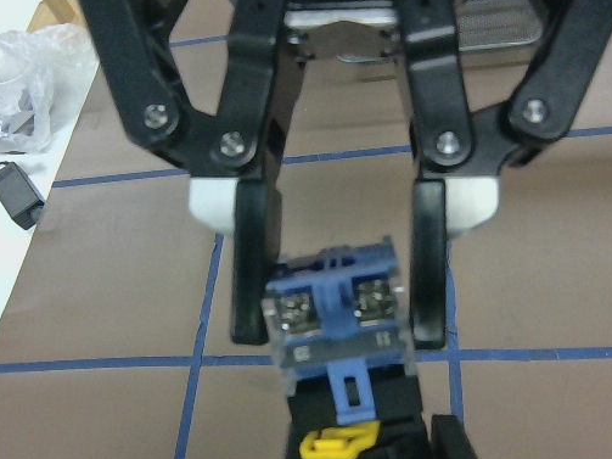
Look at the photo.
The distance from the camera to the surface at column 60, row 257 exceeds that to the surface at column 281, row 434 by 17.1cm.
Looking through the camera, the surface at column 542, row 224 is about 52.8cm away.
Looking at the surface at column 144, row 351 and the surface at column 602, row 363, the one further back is the surface at column 144, row 351.
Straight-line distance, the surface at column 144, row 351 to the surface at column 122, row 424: 7.1cm.
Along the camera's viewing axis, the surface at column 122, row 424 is 52.3cm out.
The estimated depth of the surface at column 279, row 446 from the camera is 47.5cm.
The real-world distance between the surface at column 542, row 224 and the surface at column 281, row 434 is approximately 30.9cm.
